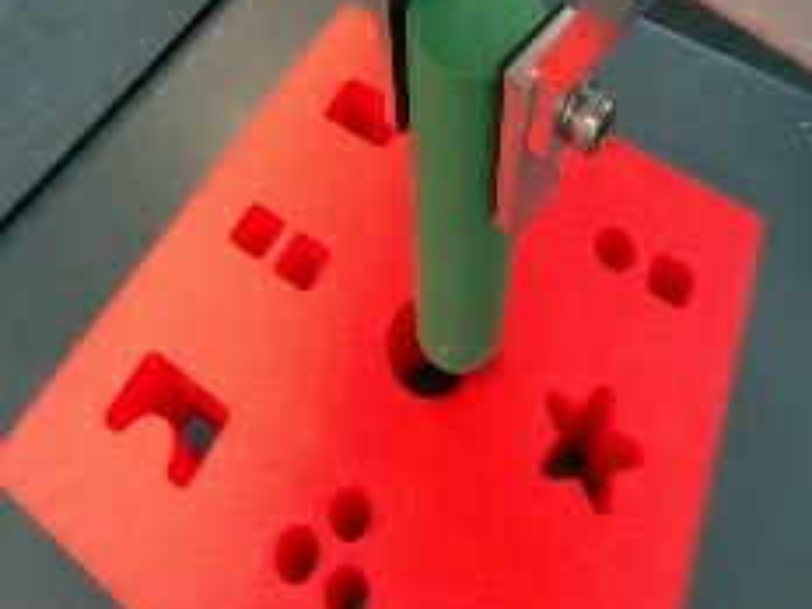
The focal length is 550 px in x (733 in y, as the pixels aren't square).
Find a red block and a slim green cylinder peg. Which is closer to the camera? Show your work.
Red block: at (239, 449), depth ~ 19.6 cm
Slim green cylinder peg: at (463, 26), depth ~ 12.0 cm
Depths: 12.0 < 19.6
Answer: slim green cylinder peg
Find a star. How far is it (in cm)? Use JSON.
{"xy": [589, 446], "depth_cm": 22.6}
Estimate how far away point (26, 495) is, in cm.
18.8
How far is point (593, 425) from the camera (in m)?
0.22
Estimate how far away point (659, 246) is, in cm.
23.7
